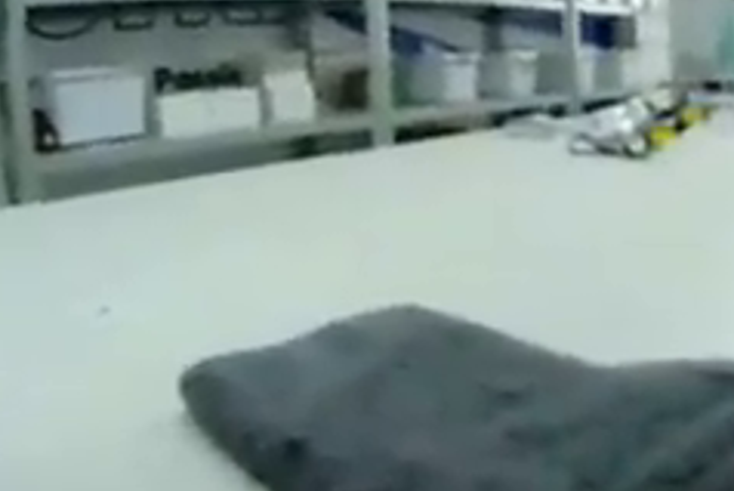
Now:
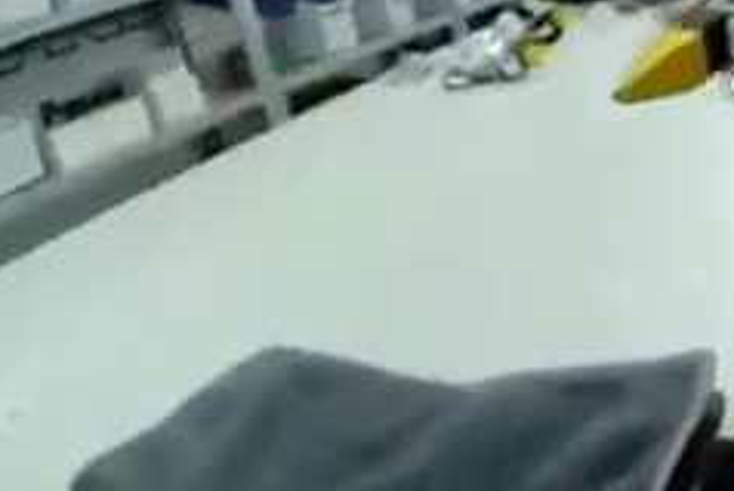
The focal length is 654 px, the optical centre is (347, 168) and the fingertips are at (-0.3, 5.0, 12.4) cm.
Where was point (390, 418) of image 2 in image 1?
[534, 376]
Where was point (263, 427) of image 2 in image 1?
[403, 363]
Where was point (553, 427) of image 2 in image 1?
[696, 401]
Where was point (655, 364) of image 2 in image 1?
out of view
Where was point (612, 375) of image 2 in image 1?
out of view
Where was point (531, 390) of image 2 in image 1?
[674, 372]
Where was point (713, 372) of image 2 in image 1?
out of view
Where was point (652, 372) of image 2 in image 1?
out of view
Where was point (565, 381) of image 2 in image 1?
[705, 369]
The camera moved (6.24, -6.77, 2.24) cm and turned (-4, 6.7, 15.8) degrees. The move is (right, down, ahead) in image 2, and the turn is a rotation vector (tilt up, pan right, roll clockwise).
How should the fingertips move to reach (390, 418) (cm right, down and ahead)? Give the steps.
Same point in image 1: (534, 376)
Lens distortion: noticeable, but triangulation still works here
With the camera's turn undone = (534, 376) rotated by (4, -6.7, -15.8) degrees = (493, 276)
Parallax in y = 276 - 418 = -142 px
Pixels from centre = 276 - 168 = 108 px
Depth = (focal length * move down - pixels from centre * move ahead) / parallax = (654 * (-6.77) - 108 * 2.24) / (-142) = (-4427.58 - 241.92) / (-142) = -4669.5 / (-142) = 32.9 cm
Right of the camera ≈ 2.2 cm
Down from the camera ≈ 13.2 cm
From the fingertips = (right, down, depth) - fingertips = (2.2, 13.2, 32.9) - (-0.3, 5.0, 12.4) = (2.5, 8.2, 20.5) cm
If I closed now, would that point be between the fingertips? no
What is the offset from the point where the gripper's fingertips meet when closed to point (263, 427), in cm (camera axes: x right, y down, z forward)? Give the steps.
Same point in image 1: (403, 363)
Lens distortion: too large to triangulate
Depth ≈ 35.5 cm
Right of the camera ≈ -4.9 cm
Down from the camera ≈ 14.9 cm
From the fingertips = (right, down, depth) - fingertips = (-4.9, 14.9, 35.5) - (-0.3, 5.0, 12.4) = (-4.6, 9.9, 23.1) cm
If I closed now, would that point be between the fingertips? no
